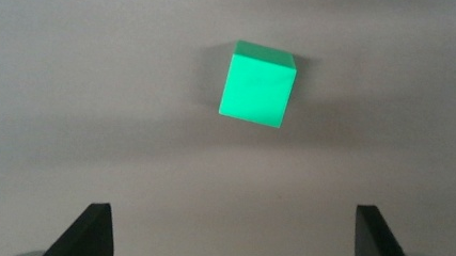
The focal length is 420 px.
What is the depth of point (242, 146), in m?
0.265
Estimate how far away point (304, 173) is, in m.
0.270
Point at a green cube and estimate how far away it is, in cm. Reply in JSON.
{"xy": [261, 76], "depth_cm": 21.3}
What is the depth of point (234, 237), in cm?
28.5
